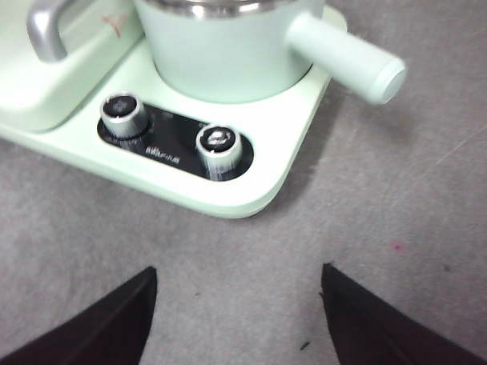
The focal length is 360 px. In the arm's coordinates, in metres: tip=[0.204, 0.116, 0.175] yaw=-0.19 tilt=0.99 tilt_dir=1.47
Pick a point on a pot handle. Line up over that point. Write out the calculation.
Pot handle: at (361, 66)
Where the gripper would land: (264, 364)
Offset right in the picture ≈ 0.073 m
Offset up in the picture ≈ 0.153 m
Picture right, in the arm's axes = (cos(yaw), sin(yaw)) = (cos(-0.19), sin(-0.19)) = (0.982, -0.189)
Picture up, in the arm's axes = (-sin(yaw), cos(yaw)) = (0.189, 0.982)
Move = offset right * picture right + offset up * picture up = 0.073 * (0.982, -0.189) + 0.153 * (0.189, 0.982) = (0.101, 0.136) m
New position = tip + move = (0.204, 0.116) + (0.101, 0.136) = (0.305, 0.252) m
Distance to move = sqrt(0.101^2 + 0.136^2) = 0.169 m
Lined up to begin with (within 0.02 m)? 0.169 >= 0.02, so no
